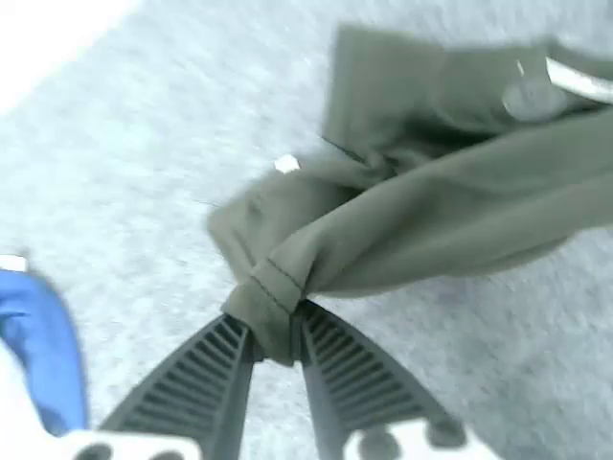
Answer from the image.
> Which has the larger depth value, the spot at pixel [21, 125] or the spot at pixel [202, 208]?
The spot at pixel [21, 125]
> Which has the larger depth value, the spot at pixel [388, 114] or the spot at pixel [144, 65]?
The spot at pixel [144, 65]
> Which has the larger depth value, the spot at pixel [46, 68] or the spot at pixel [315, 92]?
The spot at pixel [46, 68]
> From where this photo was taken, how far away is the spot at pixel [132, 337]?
13.7 inches
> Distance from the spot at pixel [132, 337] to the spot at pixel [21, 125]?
9.1 inches
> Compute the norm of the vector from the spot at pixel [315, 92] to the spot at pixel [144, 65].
6.3 inches
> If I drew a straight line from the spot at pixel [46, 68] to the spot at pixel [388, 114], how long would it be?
13.1 inches
